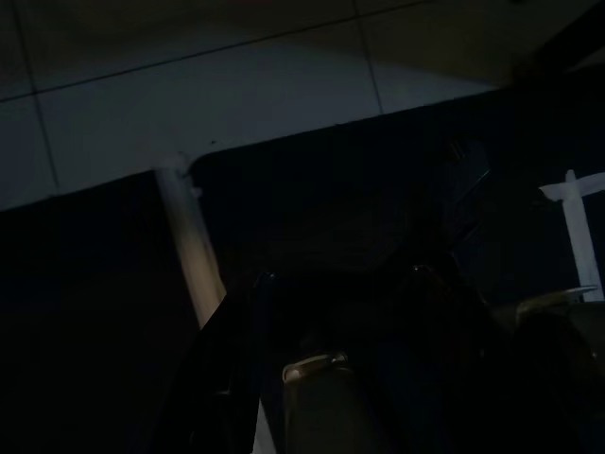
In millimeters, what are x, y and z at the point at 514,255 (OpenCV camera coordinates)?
(377, 56, 694)

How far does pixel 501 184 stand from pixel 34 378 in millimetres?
902

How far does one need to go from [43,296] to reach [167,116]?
388 mm

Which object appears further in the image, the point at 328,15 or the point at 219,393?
the point at 328,15

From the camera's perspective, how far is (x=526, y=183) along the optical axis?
2.272ft

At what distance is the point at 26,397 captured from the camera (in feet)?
2.210

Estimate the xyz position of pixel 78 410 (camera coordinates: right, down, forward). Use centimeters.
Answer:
(-40.4, 33.0, 67.6)

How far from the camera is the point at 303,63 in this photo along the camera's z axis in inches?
27.34

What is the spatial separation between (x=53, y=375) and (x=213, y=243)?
0.367 meters

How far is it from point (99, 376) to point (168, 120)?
473 mm

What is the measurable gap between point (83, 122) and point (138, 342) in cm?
40.7

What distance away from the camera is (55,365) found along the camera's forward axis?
26.60 inches

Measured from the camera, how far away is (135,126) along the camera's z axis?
68.5cm

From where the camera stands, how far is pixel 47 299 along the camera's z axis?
0.677m

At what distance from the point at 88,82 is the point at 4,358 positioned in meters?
0.513

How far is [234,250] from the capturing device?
0.685 m

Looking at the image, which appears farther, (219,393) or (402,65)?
(402,65)

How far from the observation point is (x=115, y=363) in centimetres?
67.9

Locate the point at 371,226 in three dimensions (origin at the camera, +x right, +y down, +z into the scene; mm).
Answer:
(116, 3, 687)

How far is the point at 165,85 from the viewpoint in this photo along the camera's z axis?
0.687 meters

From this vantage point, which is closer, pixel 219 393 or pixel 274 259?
pixel 219 393
